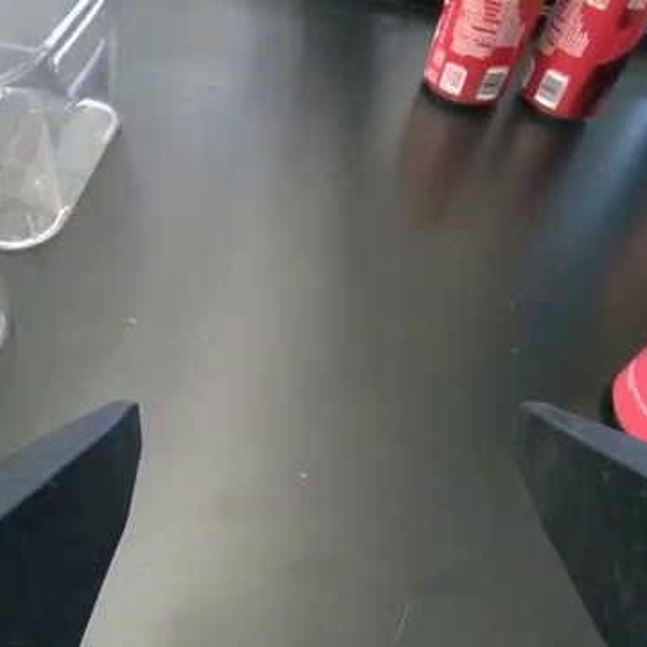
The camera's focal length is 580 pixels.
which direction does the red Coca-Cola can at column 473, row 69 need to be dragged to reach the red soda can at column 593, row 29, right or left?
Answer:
right
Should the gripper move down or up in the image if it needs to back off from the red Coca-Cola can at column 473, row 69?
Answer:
down
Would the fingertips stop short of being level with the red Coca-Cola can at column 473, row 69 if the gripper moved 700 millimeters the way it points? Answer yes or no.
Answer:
no
